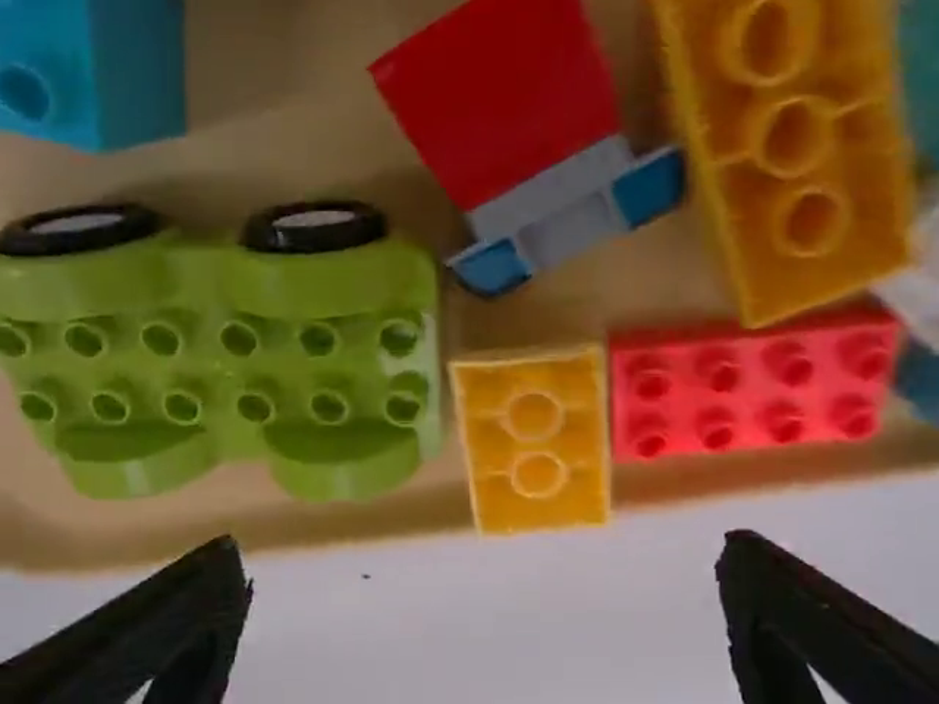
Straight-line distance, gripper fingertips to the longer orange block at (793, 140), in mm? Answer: About 90 millimetres.
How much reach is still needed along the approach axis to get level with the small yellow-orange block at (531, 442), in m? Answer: About 0.036 metres.
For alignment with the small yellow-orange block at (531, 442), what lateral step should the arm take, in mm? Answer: Right 11 millimetres.
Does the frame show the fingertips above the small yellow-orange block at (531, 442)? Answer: No.
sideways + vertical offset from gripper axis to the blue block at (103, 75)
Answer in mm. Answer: Left 61 millimetres, up 73 millimetres.
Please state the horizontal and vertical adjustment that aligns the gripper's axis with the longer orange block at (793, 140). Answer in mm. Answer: Right 54 millimetres, up 63 millimetres.
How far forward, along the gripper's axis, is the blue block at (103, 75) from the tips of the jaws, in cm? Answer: About 3.1 centimetres.
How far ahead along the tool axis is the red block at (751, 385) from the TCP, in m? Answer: About 0.046 metres.
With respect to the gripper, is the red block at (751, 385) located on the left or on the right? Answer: Right.
